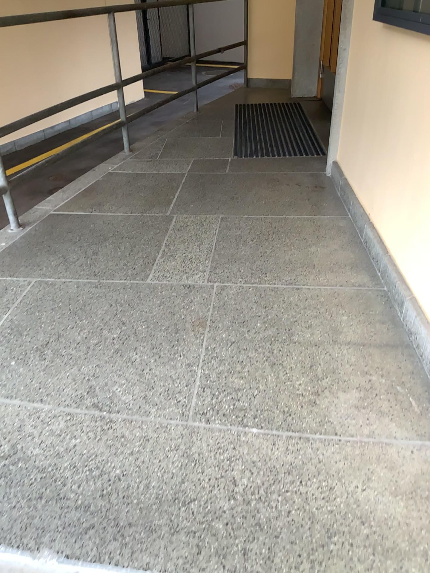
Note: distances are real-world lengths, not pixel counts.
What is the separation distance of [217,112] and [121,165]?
1686mm

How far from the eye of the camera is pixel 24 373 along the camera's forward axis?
4.97 feet

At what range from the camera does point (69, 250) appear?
2.22m

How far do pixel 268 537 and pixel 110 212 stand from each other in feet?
6.38

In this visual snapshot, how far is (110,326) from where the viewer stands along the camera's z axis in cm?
171

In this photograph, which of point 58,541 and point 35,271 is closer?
point 58,541

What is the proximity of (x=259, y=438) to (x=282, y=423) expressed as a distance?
84 mm

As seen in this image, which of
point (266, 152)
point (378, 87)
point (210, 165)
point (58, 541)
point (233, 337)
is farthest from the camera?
point (266, 152)

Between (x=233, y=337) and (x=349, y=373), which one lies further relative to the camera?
(x=233, y=337)

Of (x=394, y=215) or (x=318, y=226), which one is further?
(x=318, y=226)

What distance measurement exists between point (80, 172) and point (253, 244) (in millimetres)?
1456

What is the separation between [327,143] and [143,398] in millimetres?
2742

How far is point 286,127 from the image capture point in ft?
13.3

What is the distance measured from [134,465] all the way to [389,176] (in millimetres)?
1438

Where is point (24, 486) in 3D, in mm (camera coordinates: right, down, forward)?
(-466, 505, 1172)

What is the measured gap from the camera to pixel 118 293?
6.22 ft

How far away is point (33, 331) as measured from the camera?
5.57 feet

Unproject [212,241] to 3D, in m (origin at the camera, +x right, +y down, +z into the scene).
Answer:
(-0.01, -0.18, 2.26)

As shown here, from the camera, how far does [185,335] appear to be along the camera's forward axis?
5.41 ft

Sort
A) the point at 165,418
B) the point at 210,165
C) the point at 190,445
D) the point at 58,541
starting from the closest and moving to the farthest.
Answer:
the point at 58,541
the point at 190,445
the point at 165,418
the point at 210,165

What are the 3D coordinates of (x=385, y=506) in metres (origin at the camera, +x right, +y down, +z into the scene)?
(0.39, 0.52, 1.09)

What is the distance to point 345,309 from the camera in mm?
1752

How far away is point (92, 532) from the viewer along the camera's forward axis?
1061 mm
